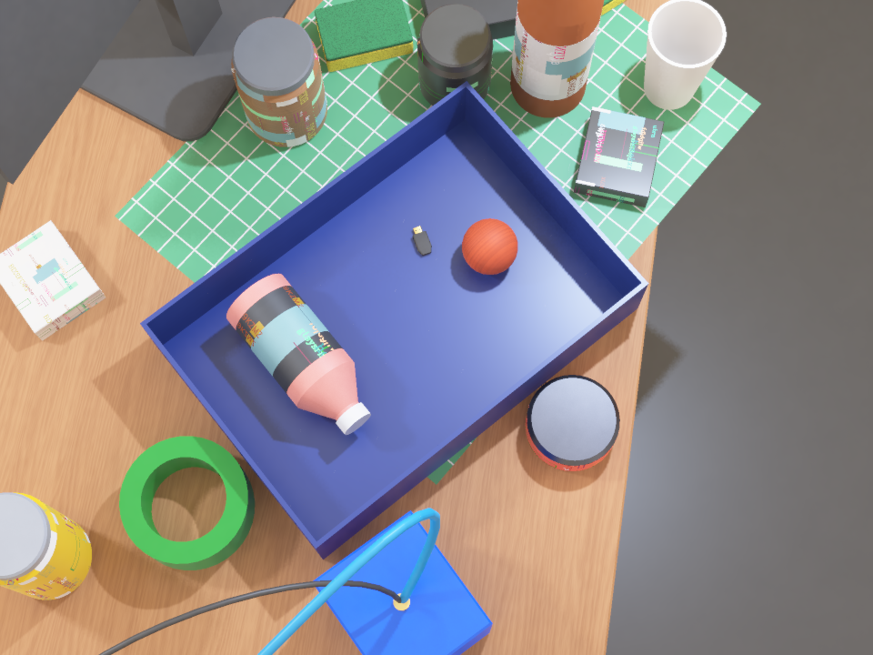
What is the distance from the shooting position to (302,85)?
51.39 inches

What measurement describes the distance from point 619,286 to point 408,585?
367 millimetres

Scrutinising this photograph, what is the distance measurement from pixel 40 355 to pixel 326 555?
33.6 cm

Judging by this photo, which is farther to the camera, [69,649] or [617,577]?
[617,577]

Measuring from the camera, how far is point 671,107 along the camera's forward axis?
1.410 meters

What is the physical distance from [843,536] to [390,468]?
3.070ft

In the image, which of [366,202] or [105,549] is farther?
[366,202]

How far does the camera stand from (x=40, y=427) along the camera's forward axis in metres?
1.328

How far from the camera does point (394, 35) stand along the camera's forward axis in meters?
1.408

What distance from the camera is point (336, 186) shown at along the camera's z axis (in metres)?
1.324

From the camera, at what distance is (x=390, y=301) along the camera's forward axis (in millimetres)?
1357

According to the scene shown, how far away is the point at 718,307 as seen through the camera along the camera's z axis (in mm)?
2095

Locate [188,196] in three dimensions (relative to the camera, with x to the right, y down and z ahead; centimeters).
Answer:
(-24.3, -12.9, 139.3)

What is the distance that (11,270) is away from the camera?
1.343 m

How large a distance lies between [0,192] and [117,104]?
820mm

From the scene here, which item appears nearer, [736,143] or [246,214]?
[246,214]

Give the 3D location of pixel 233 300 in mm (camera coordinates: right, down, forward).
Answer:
(-194, -26, 1359)
